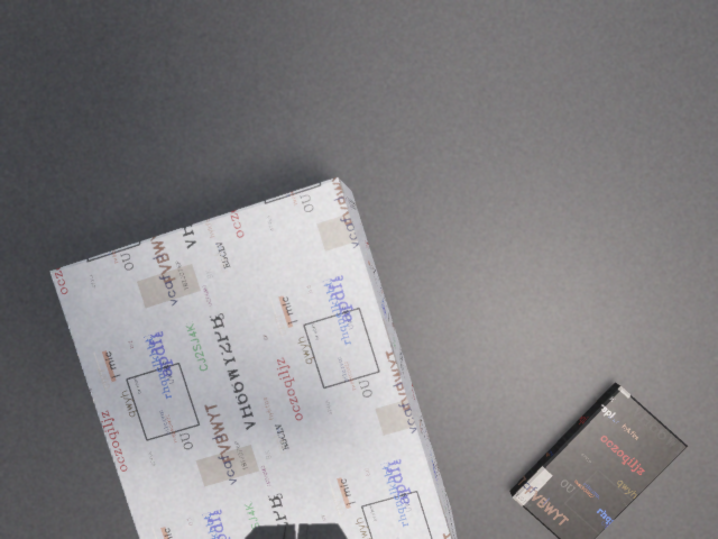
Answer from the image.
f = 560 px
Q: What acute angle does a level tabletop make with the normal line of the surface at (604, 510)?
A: About 90 deg
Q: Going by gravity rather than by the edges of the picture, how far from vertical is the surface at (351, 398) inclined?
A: About 90 deg
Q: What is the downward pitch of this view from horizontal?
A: About 85 deg
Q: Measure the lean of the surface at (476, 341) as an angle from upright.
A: About 90 deg
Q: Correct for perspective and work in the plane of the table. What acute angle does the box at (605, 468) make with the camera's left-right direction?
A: About 48 deg
